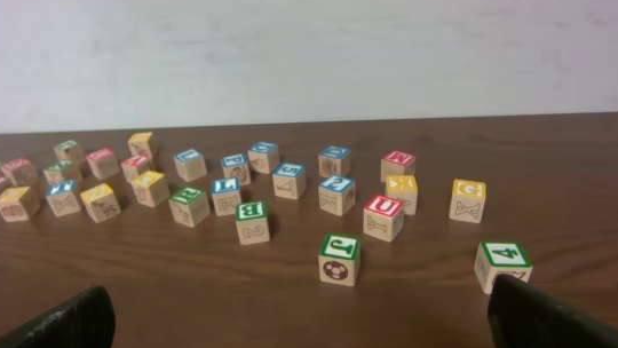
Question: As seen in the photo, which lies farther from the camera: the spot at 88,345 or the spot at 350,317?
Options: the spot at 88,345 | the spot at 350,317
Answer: the spot at 350,317

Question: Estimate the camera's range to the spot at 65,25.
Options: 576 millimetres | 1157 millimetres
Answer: 576 millimetres

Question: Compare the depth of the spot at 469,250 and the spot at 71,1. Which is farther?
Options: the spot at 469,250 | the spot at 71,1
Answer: the spot at 71,1

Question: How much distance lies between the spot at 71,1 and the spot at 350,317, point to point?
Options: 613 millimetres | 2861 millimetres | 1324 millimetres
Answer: 613 millimetres

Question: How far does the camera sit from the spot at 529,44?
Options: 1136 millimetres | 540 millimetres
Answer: 540 millimetres

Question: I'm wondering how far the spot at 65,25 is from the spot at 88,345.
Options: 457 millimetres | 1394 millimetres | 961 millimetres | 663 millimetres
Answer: 663 millimetres

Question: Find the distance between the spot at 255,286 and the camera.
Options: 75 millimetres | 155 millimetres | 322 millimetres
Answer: 322 millimetres

